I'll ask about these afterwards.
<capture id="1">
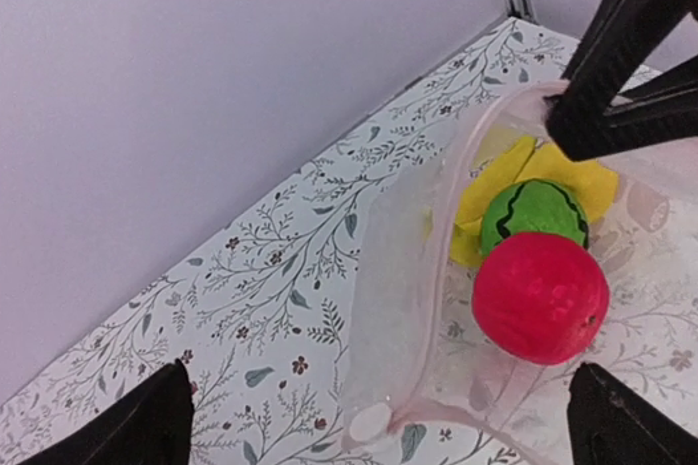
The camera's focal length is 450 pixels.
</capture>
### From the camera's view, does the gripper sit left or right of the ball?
Left.

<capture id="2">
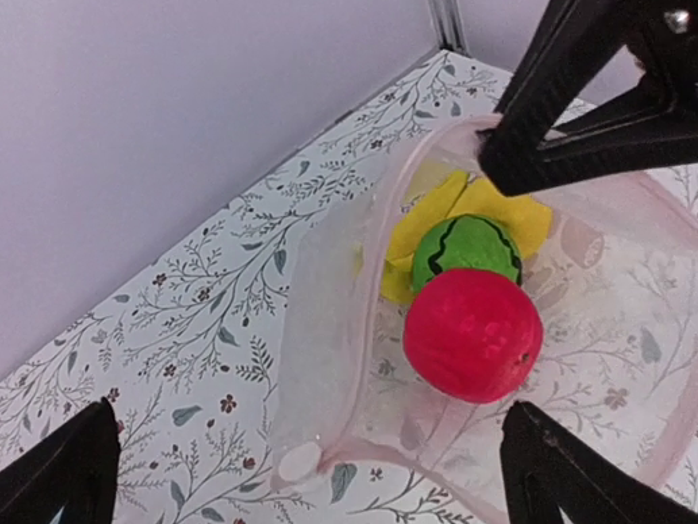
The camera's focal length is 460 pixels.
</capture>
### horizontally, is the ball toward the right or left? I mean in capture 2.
Right.

